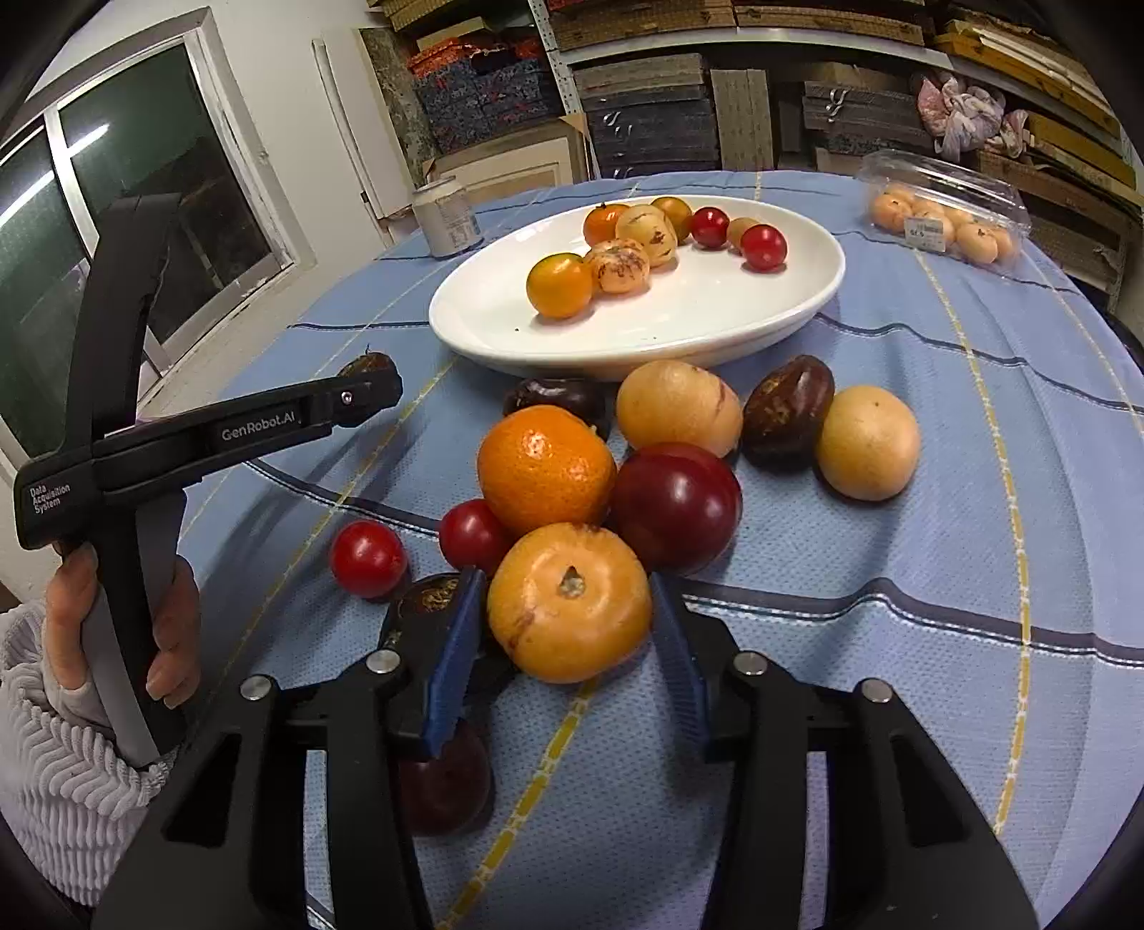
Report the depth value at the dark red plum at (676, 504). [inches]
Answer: 4.6 in
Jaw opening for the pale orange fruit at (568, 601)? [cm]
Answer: 4.3 cm
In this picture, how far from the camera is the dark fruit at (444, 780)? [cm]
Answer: 8.5 cm
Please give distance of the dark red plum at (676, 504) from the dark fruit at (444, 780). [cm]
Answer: 9.4 cm
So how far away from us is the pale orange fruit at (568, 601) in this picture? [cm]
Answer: 10.5 cm
